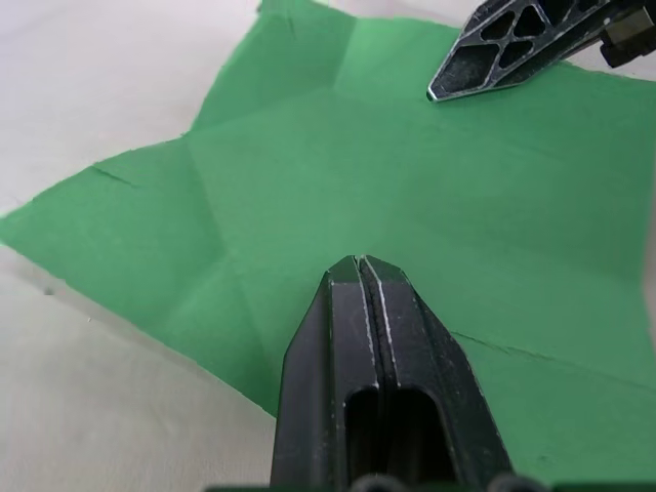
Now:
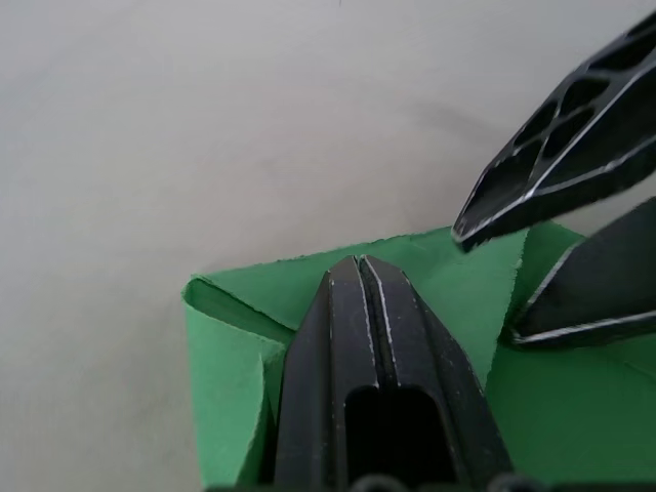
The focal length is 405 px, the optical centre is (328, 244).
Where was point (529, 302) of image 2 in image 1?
moved
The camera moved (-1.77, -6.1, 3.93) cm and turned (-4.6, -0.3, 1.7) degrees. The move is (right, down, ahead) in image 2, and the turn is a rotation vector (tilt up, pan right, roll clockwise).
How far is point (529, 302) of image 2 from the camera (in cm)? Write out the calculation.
In image 1: it moved, so can't triangulate
Estimated depth ≈ 9.4 cm
